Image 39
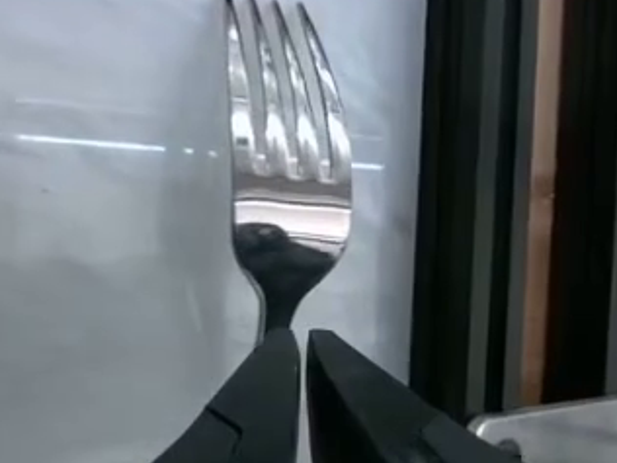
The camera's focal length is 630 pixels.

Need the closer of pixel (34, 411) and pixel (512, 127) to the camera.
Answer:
Pixel (34, 411)
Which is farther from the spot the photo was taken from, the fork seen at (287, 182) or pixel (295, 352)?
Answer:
The fork seen at (287, 182)
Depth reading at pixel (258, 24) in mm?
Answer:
About 155 mm
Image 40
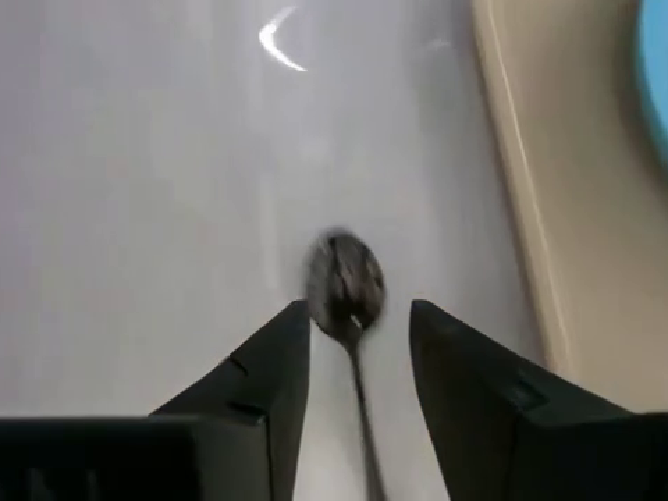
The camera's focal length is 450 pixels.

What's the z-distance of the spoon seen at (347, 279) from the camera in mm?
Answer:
About 233 mm
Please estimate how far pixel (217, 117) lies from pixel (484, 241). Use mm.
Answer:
About 158 mm
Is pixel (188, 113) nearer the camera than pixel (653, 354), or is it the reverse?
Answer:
Pixel (653, 354)
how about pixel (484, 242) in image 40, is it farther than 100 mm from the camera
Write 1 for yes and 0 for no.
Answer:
1
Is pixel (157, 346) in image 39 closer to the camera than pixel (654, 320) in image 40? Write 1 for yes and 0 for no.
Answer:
1
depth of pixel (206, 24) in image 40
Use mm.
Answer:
About 261 mm
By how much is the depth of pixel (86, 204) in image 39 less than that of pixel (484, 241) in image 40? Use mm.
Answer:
94 mm
